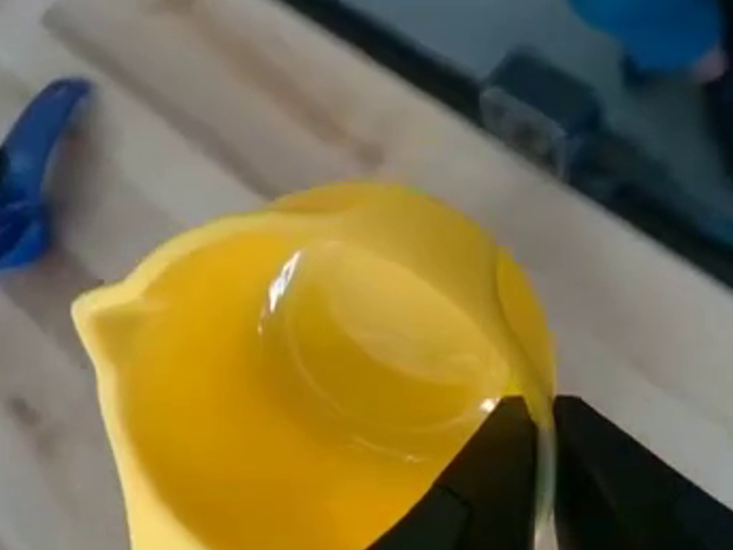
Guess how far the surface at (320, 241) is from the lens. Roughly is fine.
0.14m
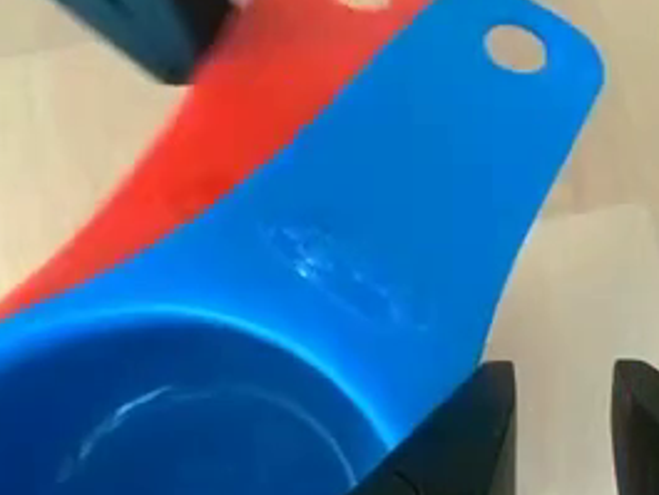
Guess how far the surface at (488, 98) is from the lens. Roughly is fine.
0.12m
